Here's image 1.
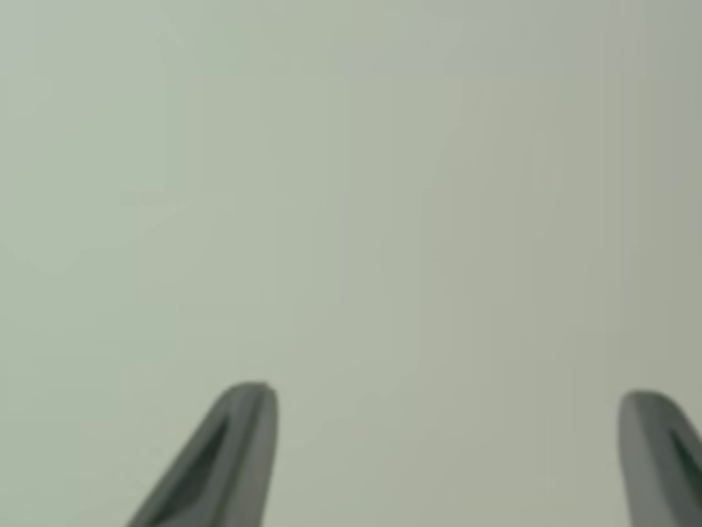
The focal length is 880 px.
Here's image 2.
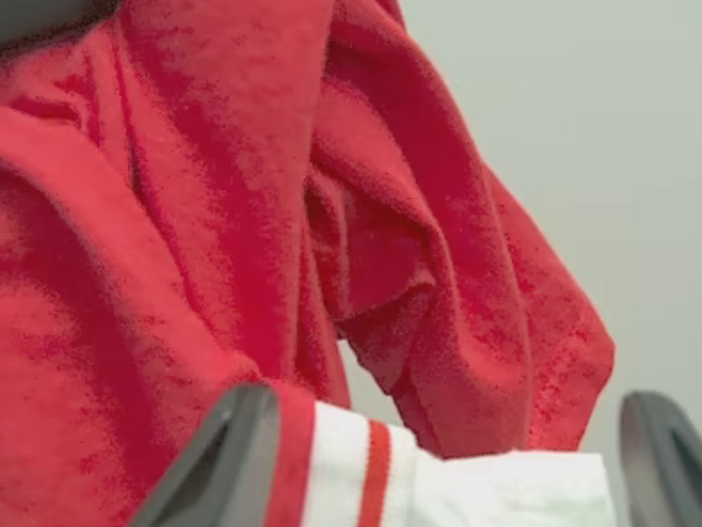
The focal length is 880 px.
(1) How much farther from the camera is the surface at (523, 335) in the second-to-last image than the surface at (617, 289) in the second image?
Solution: 12.7 cm
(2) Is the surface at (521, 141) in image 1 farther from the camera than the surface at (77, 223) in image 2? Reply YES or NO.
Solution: YES
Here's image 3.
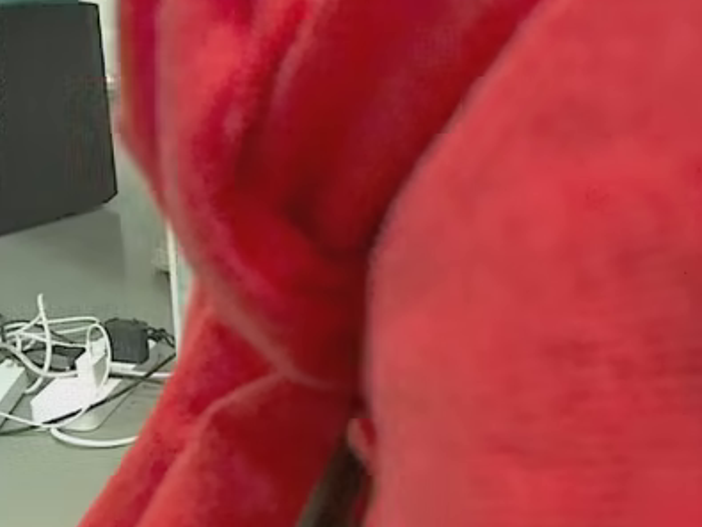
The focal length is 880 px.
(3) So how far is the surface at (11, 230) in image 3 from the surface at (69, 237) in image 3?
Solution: 13.4 cm
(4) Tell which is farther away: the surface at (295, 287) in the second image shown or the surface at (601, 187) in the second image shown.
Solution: the surface at (601, 187) in the second image shown
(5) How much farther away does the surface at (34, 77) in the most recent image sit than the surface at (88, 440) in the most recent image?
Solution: 94.2 cm
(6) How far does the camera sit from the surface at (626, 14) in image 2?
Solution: 60.8 cm
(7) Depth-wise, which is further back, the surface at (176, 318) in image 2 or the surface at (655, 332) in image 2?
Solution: the surface at (655, 332) in image 2
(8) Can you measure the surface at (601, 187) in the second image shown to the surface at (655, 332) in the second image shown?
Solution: 11.5 cm
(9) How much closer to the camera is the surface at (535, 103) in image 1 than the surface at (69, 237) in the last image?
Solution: 144.8 cm
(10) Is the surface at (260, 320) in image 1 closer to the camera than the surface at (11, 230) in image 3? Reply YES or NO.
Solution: YES
